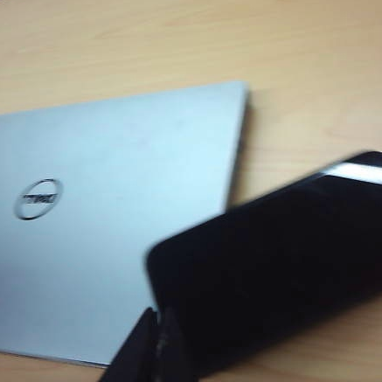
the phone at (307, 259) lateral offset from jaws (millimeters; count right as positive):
66
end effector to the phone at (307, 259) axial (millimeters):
99
